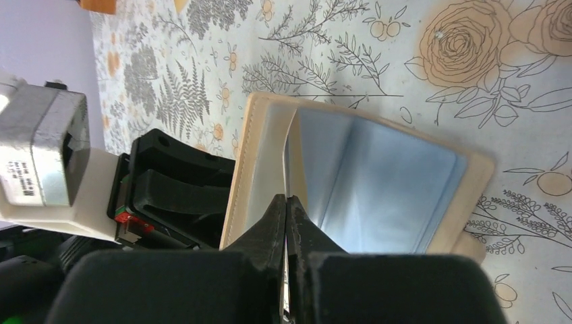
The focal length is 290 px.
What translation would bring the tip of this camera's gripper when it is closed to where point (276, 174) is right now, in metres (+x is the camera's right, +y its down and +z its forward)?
(-0.006, -0.013, 0.020)

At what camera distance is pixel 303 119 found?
166 millimetres

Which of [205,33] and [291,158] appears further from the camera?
[205,33]

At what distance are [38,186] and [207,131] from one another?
0.217 metres

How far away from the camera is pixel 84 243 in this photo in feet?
0.605

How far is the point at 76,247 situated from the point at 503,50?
0.867 ft

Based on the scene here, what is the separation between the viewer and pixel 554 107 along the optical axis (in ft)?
0.405

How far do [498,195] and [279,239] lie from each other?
0.392 ft

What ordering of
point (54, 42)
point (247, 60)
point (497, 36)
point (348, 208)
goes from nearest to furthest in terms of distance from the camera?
point (497, 36) → point (348, 208) → point (247, 60) → point (54, 42)

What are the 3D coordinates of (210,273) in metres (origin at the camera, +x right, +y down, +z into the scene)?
(-0.009, 0.012, 0.032)

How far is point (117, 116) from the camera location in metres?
0.574

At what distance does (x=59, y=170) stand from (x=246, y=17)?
0.649 feet

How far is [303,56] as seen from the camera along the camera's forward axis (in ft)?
0.711

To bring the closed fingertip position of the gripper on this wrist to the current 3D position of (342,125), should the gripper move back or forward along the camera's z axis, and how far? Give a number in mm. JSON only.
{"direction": "forward", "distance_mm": 25}

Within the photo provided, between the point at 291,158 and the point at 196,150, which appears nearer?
the point at 291,158

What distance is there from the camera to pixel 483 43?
13.8 centimetres

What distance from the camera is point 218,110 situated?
1.017ft

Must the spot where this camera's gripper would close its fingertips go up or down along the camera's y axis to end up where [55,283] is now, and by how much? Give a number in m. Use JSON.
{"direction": "down", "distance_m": 0.050}

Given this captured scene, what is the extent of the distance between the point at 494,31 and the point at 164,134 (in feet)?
0.612

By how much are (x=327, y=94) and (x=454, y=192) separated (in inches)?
4.06

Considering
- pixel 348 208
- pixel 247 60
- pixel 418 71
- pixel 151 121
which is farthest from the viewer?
pixel 151 121

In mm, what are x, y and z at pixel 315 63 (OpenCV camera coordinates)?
(19, -73, 210)

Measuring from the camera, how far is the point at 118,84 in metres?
0.543

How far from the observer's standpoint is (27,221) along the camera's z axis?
0.126 m

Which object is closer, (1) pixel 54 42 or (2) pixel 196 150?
(2) pixel 196 150

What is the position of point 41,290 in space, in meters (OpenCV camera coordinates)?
(-0.135, 0.068, 0.158)

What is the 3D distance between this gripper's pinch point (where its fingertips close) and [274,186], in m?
0.025
